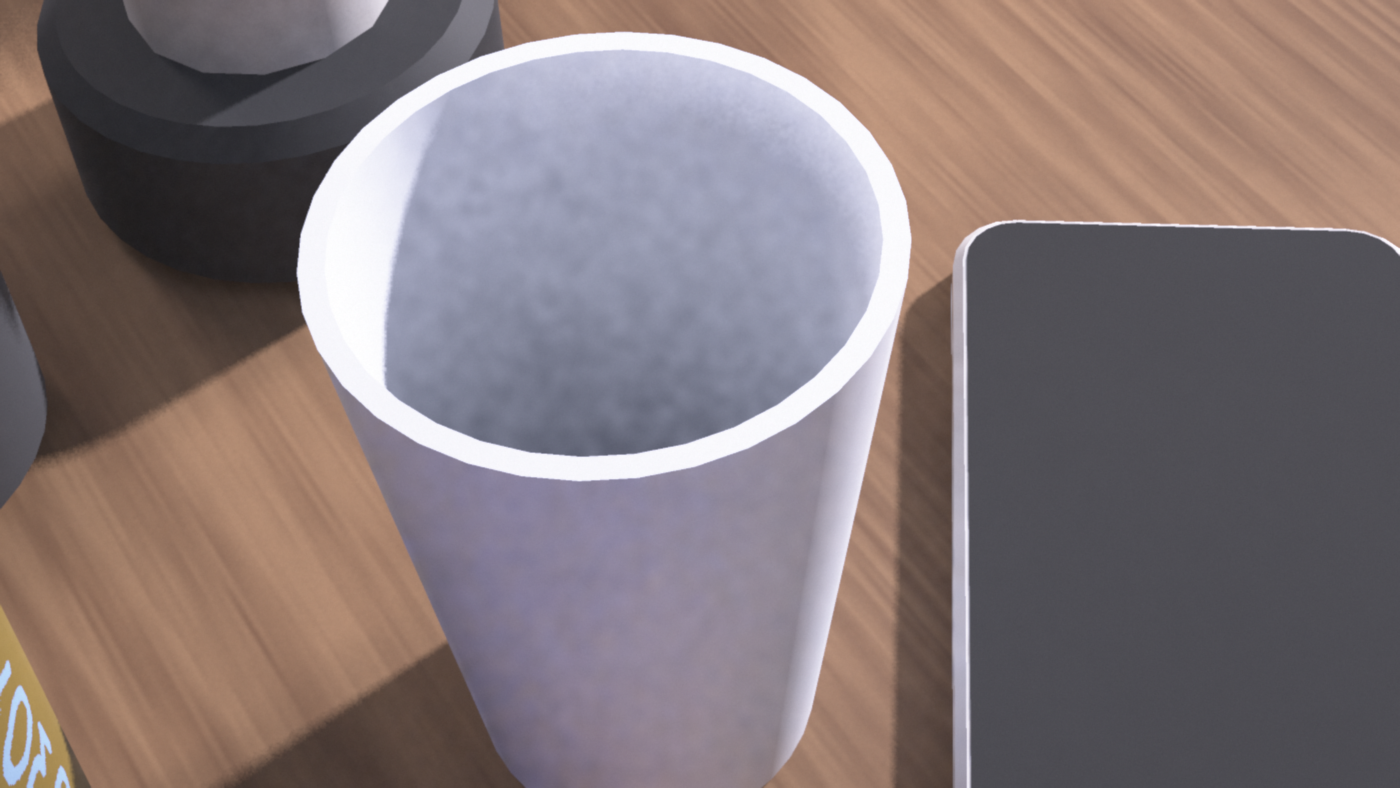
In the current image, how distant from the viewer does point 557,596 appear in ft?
0.80

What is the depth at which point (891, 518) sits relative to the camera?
1.078ft

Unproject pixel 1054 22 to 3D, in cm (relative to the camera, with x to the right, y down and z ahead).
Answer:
(6.4, -6.7, 39.8)

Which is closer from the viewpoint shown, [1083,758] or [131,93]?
[1083,758]

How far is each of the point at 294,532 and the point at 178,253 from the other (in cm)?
5.6

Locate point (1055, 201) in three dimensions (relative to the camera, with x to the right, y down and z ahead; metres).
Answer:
(0.059, -0.032, 0.369)

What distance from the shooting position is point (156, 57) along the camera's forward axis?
1.140 ft

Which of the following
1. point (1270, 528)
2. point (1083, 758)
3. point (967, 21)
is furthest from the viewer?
point (967, 21)

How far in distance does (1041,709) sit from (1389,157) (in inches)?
5.21

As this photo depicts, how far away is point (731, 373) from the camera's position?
0.29 m

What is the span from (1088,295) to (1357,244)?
0.146ft

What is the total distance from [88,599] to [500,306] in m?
0.09

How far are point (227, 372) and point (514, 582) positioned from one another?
4.90 inches

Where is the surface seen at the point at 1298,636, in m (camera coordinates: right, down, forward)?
(0.082, 0.033, 0.303)

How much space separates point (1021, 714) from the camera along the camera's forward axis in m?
0.30

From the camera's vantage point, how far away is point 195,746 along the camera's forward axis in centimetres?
30.8

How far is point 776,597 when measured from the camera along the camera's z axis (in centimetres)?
25.5

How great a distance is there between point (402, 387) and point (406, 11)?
0.10m

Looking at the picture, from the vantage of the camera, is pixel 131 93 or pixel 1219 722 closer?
pixel 1219 722

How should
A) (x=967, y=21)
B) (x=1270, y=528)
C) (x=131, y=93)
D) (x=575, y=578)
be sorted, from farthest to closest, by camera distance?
(x=967, y=21), (x=131, y=93), (x=1270, y=528), (x=575, y=578)

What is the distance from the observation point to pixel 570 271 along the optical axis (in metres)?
0.28

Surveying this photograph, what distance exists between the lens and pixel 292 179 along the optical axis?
341 mm
